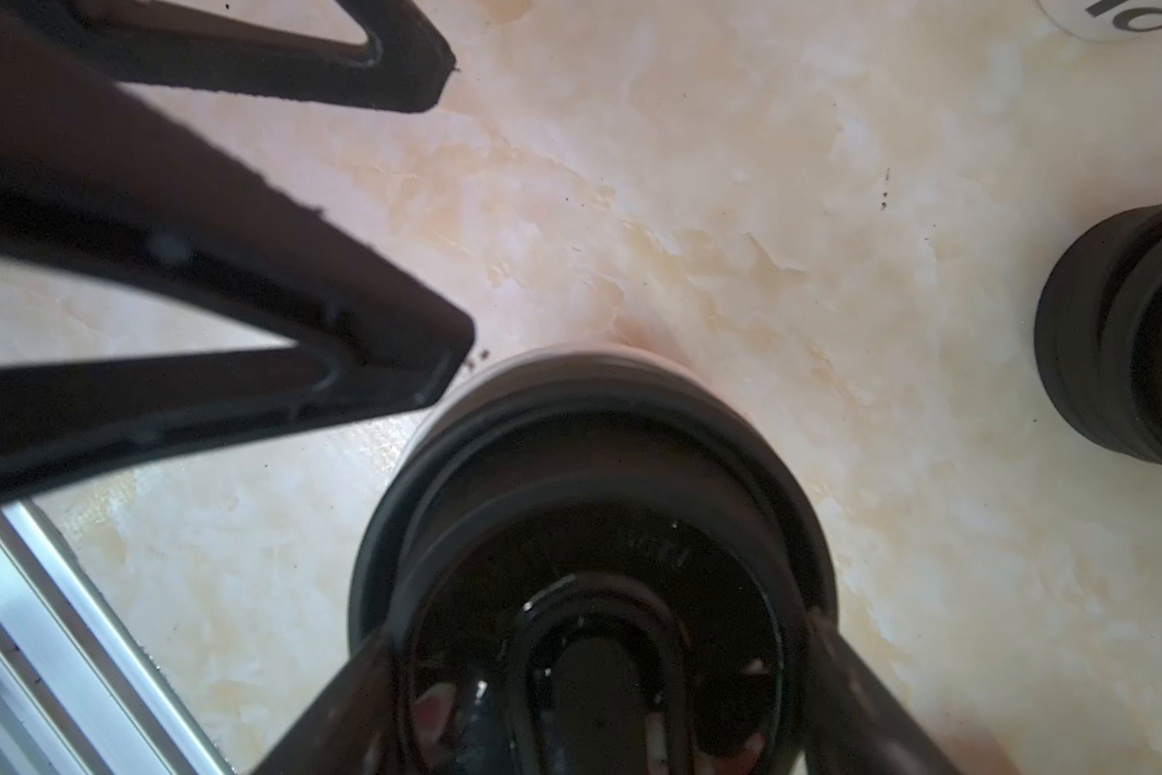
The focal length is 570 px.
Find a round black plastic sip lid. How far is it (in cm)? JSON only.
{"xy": [593, 566], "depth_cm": 8.8}
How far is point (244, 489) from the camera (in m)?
0.231
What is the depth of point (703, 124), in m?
0.218
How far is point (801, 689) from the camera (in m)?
0.085
